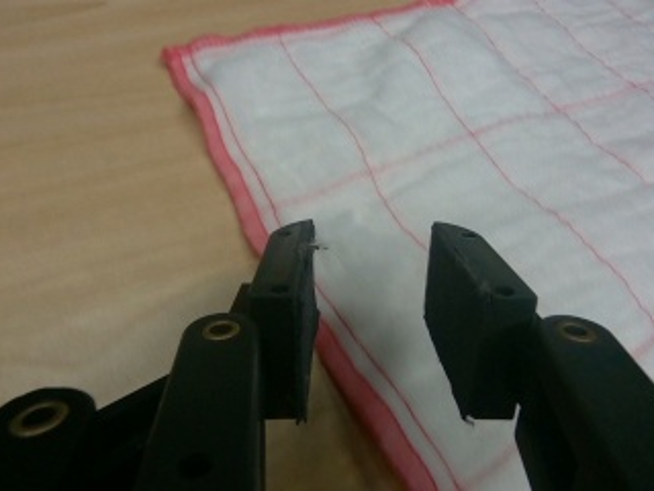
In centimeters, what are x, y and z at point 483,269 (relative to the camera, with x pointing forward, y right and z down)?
(8.0, 2.8, 0.4)

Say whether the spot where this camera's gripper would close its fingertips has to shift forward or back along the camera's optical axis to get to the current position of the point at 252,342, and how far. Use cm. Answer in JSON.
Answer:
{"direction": "back", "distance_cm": 4.6}

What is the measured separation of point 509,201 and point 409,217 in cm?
3.8

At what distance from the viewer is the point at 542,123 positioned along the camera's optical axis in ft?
0.590

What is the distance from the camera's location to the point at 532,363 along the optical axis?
0.069 m

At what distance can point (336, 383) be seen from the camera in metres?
0.117

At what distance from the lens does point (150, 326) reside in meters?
0.121

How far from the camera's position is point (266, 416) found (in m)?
0.079

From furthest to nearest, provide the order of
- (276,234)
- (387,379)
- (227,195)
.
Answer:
(227,195), (387,379), (276,234)

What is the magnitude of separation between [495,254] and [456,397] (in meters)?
0.028

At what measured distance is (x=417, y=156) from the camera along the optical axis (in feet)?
0.537

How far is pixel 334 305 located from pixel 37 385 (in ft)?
0.256

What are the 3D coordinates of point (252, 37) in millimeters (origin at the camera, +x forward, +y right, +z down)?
(193, -32, -90)

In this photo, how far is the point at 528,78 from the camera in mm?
196

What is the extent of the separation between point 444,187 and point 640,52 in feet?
0.486

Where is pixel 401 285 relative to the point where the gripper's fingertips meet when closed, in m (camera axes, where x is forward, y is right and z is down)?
(0.021, 0.012, 0.004)

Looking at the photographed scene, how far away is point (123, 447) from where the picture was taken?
6.1 centimetres

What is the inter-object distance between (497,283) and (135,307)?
96mm

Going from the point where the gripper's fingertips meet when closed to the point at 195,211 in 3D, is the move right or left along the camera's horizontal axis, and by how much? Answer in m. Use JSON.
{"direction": "left", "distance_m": 0.053}

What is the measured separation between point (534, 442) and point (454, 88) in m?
0.155

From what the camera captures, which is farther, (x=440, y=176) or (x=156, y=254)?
(x=440, y=176)

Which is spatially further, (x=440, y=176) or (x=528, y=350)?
(x=440, y=176)

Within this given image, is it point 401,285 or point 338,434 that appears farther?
point 401,285

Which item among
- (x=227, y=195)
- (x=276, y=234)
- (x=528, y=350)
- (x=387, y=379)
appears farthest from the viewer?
(x=227, y=195)

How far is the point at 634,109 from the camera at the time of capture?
0.191m

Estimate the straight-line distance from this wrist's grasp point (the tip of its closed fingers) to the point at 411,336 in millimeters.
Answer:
26

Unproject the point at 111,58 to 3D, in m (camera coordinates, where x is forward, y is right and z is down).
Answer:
(0.177, -0.086, -0.075)
